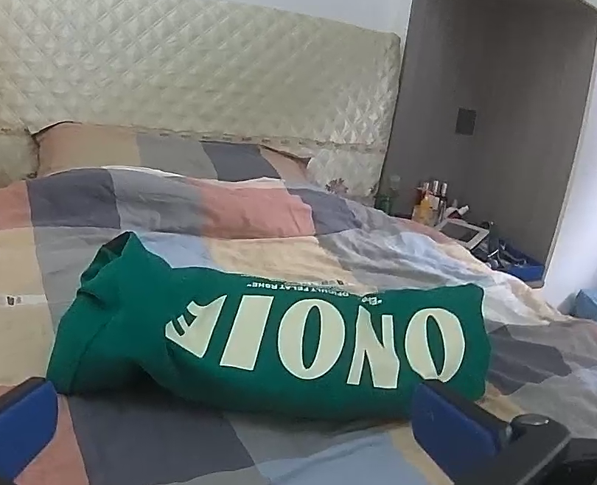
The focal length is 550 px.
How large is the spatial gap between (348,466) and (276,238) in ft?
2.029

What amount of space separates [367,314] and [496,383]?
24.8cm

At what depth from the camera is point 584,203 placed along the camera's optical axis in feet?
5.212

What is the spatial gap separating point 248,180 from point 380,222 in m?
0.320

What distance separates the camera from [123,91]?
1.243m

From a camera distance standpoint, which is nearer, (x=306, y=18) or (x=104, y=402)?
(x=104, y=402)

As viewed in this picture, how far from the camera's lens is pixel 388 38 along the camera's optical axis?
1541mm

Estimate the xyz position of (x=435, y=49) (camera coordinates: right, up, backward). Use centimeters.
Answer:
(44.3, 60.8, -164.2)

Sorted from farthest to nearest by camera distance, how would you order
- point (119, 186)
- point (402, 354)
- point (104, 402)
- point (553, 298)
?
1. point (553, 298)
2. point (119, 186)
3. point (402, 354)
4. point (104, 402)

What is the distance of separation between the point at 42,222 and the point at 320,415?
0.611 m

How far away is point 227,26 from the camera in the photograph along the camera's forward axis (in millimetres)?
1305

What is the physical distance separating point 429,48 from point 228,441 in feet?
4.748

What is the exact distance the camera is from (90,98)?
1.213 meters

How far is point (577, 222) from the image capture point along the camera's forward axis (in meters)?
1.599

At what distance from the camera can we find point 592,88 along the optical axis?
1.432 meters

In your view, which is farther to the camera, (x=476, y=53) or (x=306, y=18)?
(x=476, y=53)

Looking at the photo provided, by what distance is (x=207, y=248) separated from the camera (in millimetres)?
996

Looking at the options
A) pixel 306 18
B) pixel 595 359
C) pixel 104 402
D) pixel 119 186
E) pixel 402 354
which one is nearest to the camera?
pixel 104 402

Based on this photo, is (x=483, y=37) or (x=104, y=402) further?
(x=483, y=37)

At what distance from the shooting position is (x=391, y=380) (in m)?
0.598

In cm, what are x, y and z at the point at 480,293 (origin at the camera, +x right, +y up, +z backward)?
(24.2, -6.6, -70.5)

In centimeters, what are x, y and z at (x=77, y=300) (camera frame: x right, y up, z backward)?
(-23.3, -6.1, -55.1)

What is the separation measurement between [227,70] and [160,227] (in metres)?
0.536
